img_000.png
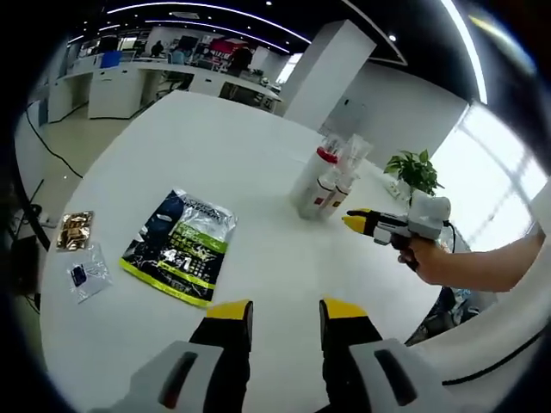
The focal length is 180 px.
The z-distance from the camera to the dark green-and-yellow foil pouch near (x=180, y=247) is 20 cm.
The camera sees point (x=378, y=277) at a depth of 34 cm.
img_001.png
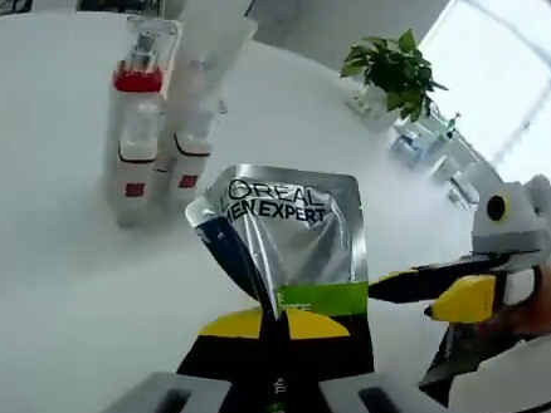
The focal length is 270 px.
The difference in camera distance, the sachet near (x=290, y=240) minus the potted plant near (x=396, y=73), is -63 cm.
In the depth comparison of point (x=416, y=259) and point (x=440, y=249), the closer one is point (x=416, y=259).
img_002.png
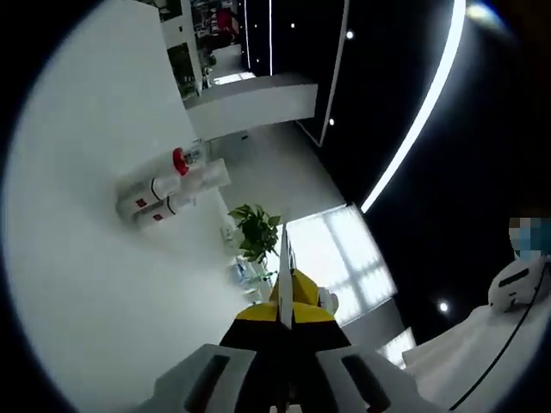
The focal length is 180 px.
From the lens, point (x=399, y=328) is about 207 cm away.
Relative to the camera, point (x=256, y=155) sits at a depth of 316 cm.
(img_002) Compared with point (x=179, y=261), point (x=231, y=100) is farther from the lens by 174 cm.
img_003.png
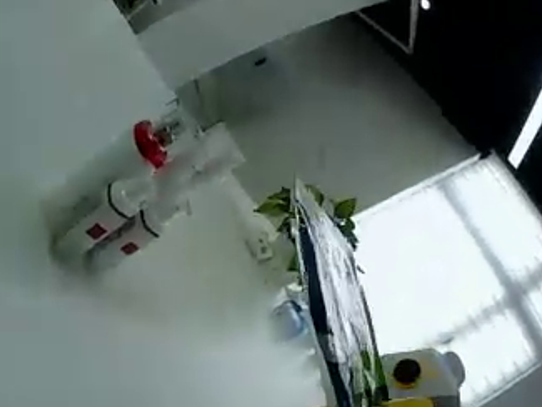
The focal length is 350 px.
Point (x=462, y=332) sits 208 cm from the camera.
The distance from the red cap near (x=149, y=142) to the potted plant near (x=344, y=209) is 100 cm.
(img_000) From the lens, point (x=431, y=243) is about 24 cm away.
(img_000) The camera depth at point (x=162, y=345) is 11 cm.
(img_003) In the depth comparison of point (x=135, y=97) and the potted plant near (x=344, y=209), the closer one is point (x=135, y=97).
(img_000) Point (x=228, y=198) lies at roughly 30 cm from the camera.
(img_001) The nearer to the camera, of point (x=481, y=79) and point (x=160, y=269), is point (x=160, y=269).
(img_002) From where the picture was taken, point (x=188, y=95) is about 170 cm away.
